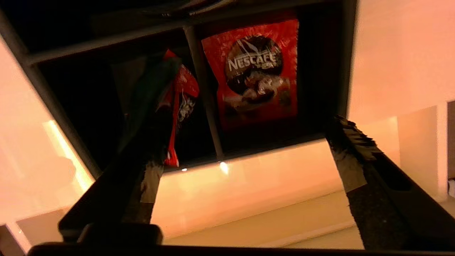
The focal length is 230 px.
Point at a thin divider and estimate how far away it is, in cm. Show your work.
Position in the image: (207, 102)
Edges: (189, 26), (223, 157)
Span in pixels = √((223 − 189)² + (157 − 26)²) = 135 px
Real span ≈ 7.6 cm
Distance = focal length × real span / span in pixels = 230 × 7.6 / 135 = 12.9 cm
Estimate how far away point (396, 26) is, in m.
0.171
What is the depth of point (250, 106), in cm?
17.0
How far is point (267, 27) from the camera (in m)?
0.142
